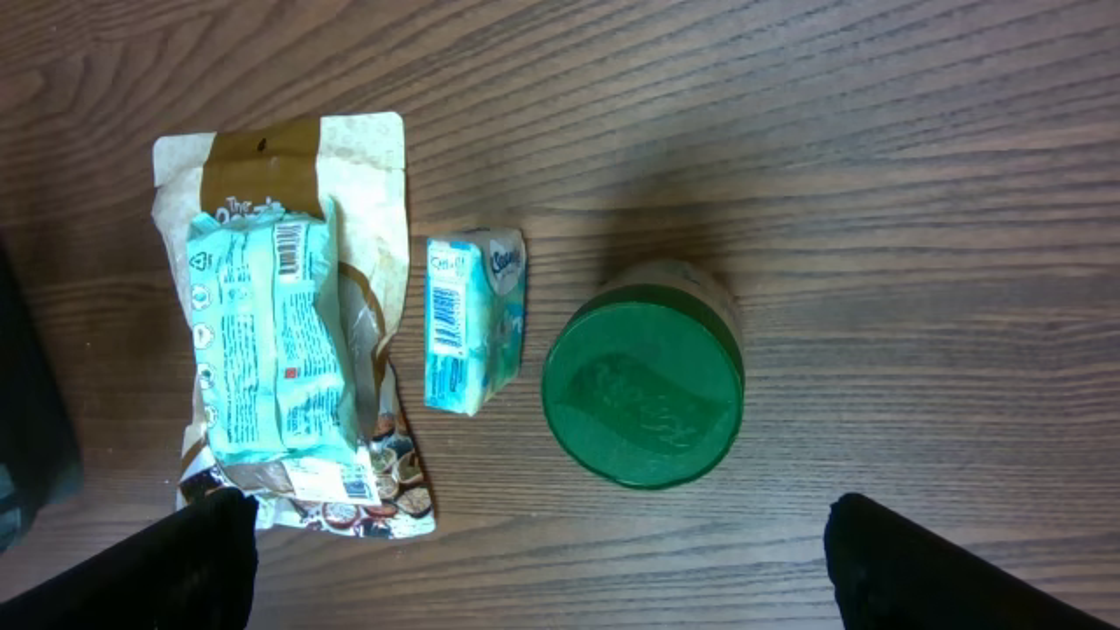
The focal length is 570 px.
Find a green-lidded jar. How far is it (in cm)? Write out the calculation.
Pixel: (643, 366)
Edges: (545, 374), (742, 374)
Apparent size = 742 - 545 = 197 px
Real size ≈ 6.2 cm
Depth = focal length × real size / apparent size = 570 × 6.2 / 197 = 17.9 cm
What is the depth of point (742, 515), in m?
0.27
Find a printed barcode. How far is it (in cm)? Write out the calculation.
Pixel: (289, 230)
Edges: (289, 223), (289, 275)
Apparent size = 275 - 223 = 52 px
Real size ≈ 2.5 cm
Depth = focal length × real size / apparent size = 570 × 2.5 / 52 = 27.4 cm
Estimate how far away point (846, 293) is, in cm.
23.4
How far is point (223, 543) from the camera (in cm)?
8.5
